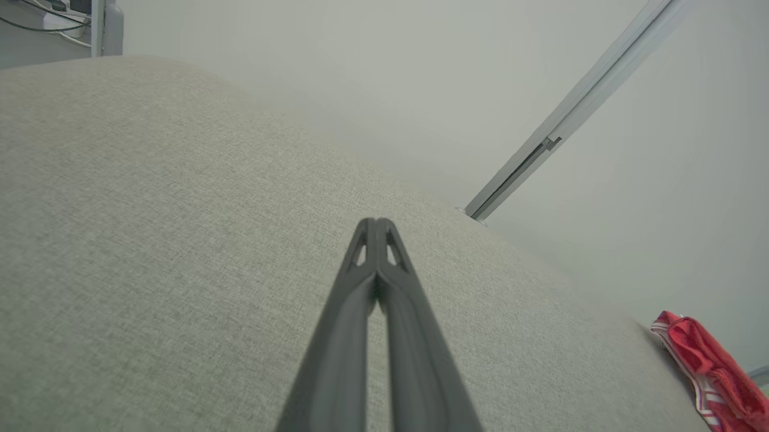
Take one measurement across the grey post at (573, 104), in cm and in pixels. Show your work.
Real size ≈ 6.9 cm
Edge pixels: (565, 97), (588, 118)
Size in the image = √((588 − 565)² + (118 − 97)²) = 31 px
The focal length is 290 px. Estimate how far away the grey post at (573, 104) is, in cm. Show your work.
Depth = focal length × real size ÷ size in the image = 290 × 6.9 ÷ 31 = 64.5 cm
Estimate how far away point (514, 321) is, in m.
0.298
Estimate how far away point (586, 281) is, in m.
0.834
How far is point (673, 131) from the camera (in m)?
0.602
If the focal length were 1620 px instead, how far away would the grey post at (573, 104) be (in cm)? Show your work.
Depth = focal length × real size ÷ size in the image = 1620 × 6.9 ÷ 31 = 360.6 cm
